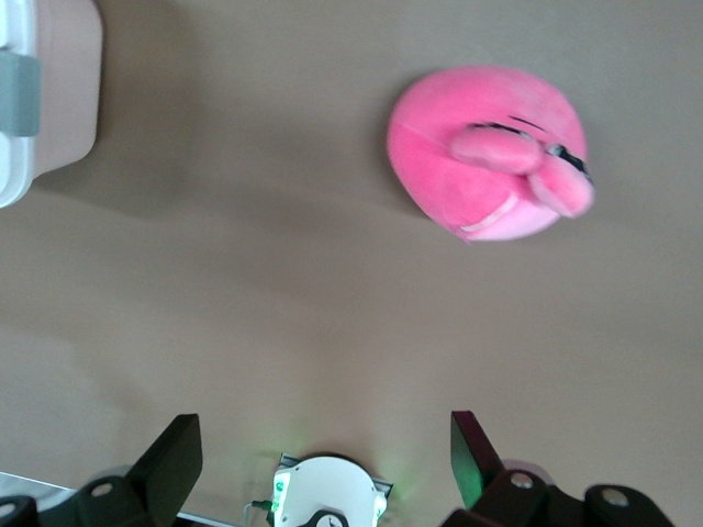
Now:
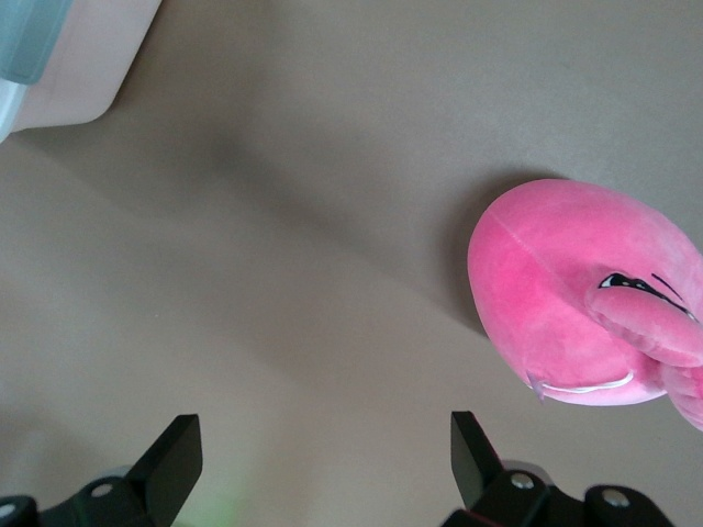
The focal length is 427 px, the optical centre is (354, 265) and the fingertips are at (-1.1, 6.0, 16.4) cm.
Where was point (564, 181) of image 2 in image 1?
[437, 71]
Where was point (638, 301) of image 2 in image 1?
[476, 135]
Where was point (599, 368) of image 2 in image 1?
[490, 198]
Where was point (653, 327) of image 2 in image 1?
[485, 149]
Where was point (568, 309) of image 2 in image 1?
[454, 163]
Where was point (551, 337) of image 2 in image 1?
[451, 189]
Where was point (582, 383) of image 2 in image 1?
[485, 215]
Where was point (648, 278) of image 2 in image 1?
[503, 120]
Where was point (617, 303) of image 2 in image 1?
[465, 142]
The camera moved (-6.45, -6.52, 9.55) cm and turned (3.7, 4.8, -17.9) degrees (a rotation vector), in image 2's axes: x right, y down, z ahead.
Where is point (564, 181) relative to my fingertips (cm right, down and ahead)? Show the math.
In image 1: (437, 71)
Lens distortion: small
With the camera's turn undone = (437, 71) rotated by (-3.7, -4.8, 17.9) degrees = (448, 134)
Shift in x = 448 − 564 = -116 px
Pixels from centre = 448 − 354 = 94 px
Depth = (focal length × move right − pixels from centre × move ahead) / shift = (427 × (-6.45) − 94 × 9.55) / (-116) = (-2754.15 − 897.7) / (-116) = -3651.85 / (-116) = 31.5 cm
Right of the camera = (x − centre x) × depth / focal length = (564 − 354) × 31.5 / 427 = 15.5 cm
Down from the camera = (y − centre y) × depth / focal length = (181 − 265) × 31.5 / 427 = -6.2 cm
From the fingertips = (right, down, depth) − fingertips = (15.5, -6.2, 31.5) − (-1.1, 6.0, 16.4) = (16.6, -12.2, 15.1) cm
Between the fingers? no
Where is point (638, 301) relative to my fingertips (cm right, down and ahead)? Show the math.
In image 1: (476, 135)
Lens distortion: small
With the camera's turn undone = (476, 135) rotated by (-3.7, -4.8, 17.9) degrees = (466, 203)
Shift in x = 466 − 638 = -172 px
Pixels from centre = 466 − 354 = 112 px
Depth = (focal length × move right − pixels from centre × move ahead) / shift = (427 × (-6.45) − 112 × 9.55) / (-172) = (-2754.15 − 1069.6) / (-172) = -3823.75 / (-172) = 22.2 cm
Right of the camera ≈ 15.0 cm
Down from the camera ≈ 1.9 cm
From the fingertips = (right, down, depth) − fingertips = (15.0, 1.9, 22.2) − (-1.1, 6.0, 16.4) = (16.1, -4.1, 5.8) cm
Between the fingers? no
